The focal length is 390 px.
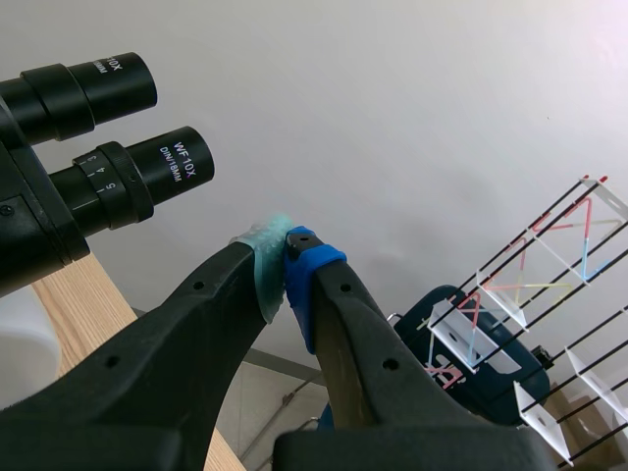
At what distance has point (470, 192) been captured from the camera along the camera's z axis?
4.083ft

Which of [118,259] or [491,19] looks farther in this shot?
[118,259]

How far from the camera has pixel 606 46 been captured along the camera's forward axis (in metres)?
1.027

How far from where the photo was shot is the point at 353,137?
1112 mm

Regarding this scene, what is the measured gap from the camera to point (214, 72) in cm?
97.1

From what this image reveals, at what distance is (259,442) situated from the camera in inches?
58.93

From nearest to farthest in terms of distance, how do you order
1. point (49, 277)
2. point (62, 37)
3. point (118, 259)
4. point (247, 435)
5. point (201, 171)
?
1. point (201, 171)
2. point (49, 277)
3. point (62, 37)
4. point (118, 259)
5. point (247, 435)

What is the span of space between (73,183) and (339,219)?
3.695 feet

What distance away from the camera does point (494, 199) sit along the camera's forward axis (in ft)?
4.148

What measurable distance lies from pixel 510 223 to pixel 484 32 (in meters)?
0.634

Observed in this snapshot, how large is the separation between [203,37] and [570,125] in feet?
3.504

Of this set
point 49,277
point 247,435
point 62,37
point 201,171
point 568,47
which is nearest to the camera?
point 201,171

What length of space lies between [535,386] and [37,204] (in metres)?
1.317

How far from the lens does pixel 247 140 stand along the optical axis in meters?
1.085

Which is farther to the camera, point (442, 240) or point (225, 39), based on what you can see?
point (442, 240)

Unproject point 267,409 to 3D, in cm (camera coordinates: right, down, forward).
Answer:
(-22.5, 75.1, 162.7)

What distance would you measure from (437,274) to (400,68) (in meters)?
0.753

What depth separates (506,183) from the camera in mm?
1235

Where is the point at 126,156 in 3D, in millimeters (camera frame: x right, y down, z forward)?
(-82, -33, 162)

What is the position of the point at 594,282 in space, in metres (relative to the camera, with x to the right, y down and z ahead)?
(1.010, 0.179, 1.397)

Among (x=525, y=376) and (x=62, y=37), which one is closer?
(x=62, y=37)

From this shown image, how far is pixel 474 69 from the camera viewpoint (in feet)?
3.394

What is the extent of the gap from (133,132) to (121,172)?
39.44 inches
